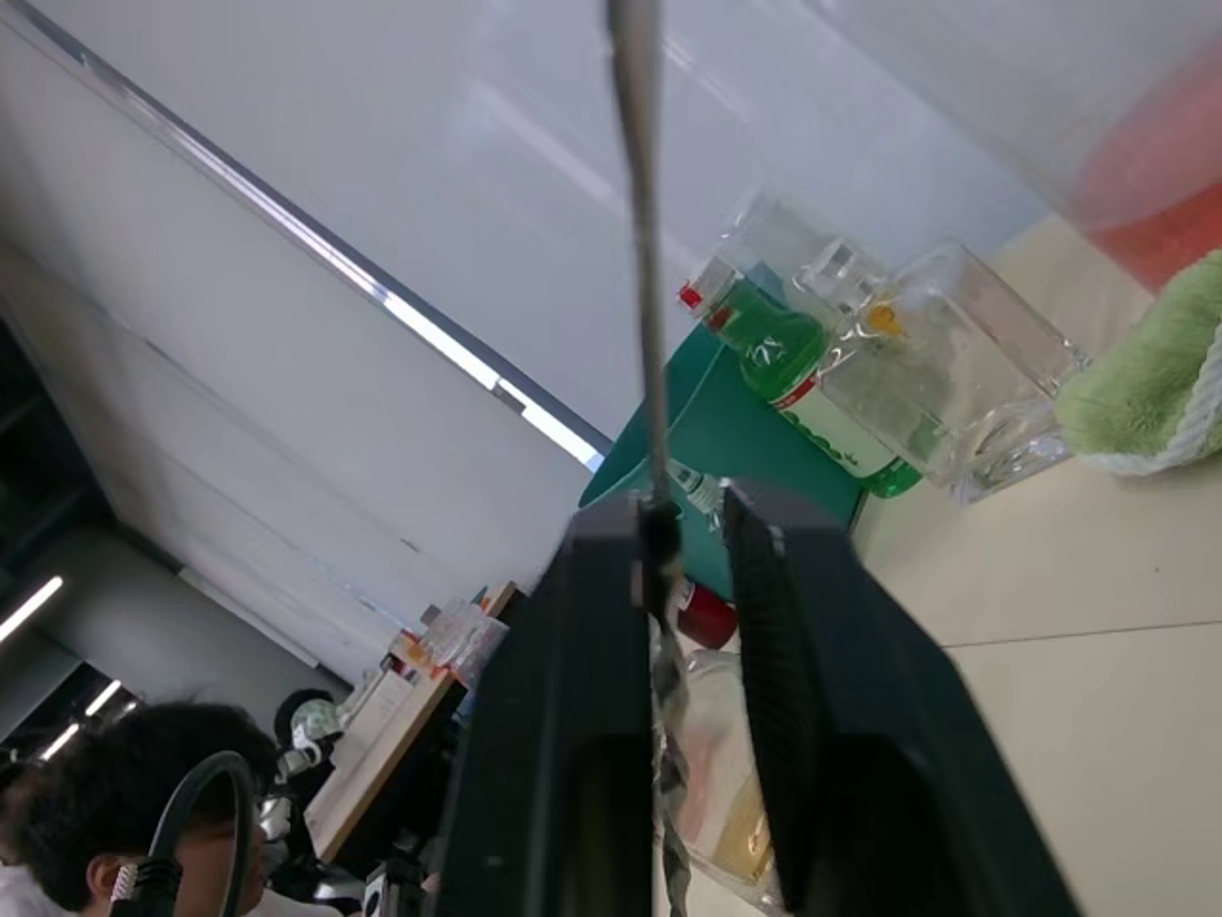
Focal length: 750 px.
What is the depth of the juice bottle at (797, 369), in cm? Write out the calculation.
Actual span ~ 19.3 cm
Edge pixels: (702, 274), (913, 485)
Apparent span = sqrt((913 - 702)**2 + (485 - 274)**2) = 298 px
Distance = focal length * actual span / apparent span = 750 * 19.3 / 298 = 48.6 cm
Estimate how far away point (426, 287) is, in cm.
131.8
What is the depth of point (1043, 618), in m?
0.32
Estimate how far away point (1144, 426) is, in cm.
30.3
